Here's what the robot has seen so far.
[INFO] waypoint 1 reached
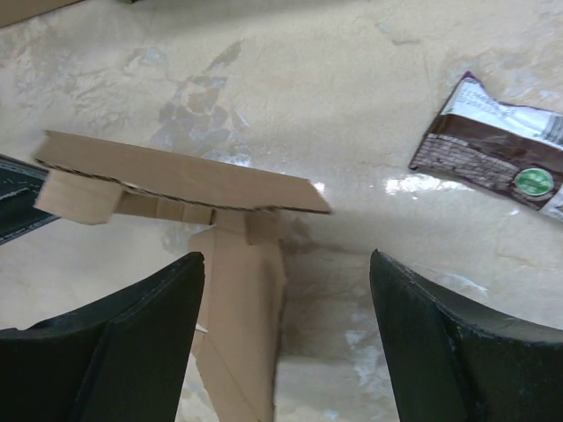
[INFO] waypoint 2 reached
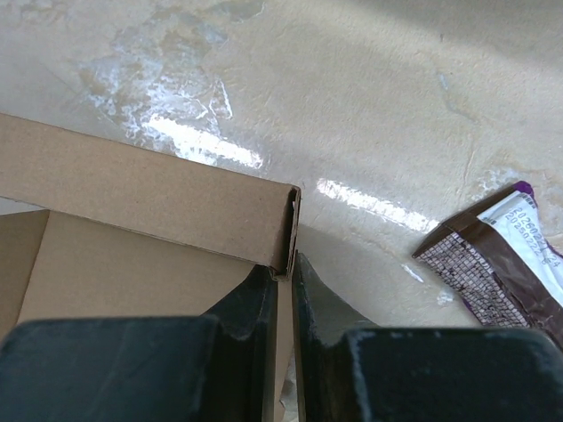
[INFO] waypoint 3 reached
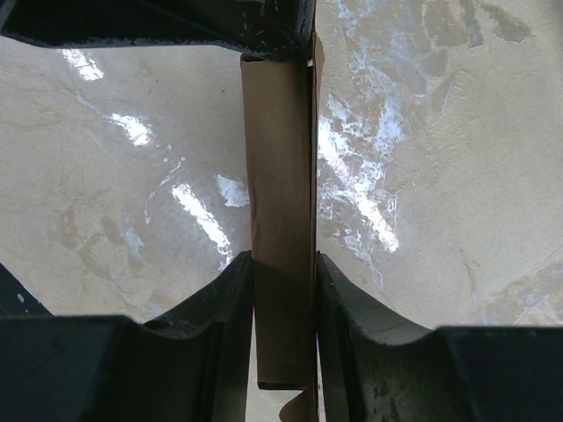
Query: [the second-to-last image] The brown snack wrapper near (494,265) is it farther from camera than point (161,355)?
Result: yes
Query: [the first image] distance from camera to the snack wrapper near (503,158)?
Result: about 17.6 centimeters
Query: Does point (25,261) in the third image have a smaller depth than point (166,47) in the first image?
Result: yes
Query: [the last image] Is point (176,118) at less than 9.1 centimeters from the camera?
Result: no
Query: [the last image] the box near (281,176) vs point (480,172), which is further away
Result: point (480,172)
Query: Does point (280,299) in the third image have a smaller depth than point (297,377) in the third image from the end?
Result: yes
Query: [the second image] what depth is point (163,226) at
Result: about 9.6 centimeters
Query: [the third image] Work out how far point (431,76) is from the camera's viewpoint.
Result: about 20.5 centimeters
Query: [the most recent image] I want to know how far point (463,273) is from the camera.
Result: about 23.0 centimeters
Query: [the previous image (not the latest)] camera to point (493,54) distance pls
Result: about 17.5 centimeters
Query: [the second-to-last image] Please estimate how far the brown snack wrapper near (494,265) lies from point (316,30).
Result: about 14.7 centimeters
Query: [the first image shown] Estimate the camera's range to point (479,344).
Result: about 6.1 centimeters
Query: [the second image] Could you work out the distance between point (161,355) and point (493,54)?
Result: about 20.7 centimeters
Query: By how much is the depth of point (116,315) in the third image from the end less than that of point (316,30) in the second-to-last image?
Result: 10.9 centimeters
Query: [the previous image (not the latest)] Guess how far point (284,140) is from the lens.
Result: about 18.8 centimeters
